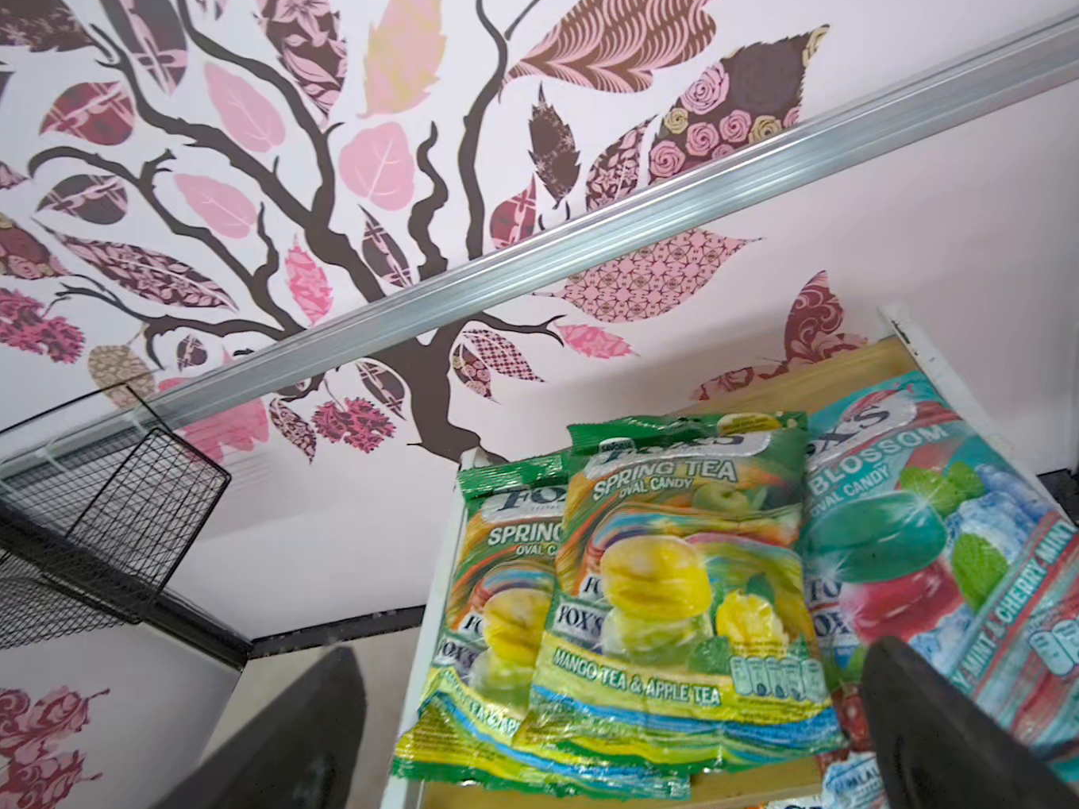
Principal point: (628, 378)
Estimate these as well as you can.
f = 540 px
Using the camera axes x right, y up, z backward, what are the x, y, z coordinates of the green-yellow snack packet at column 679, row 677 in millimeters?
(26, -111, -203)
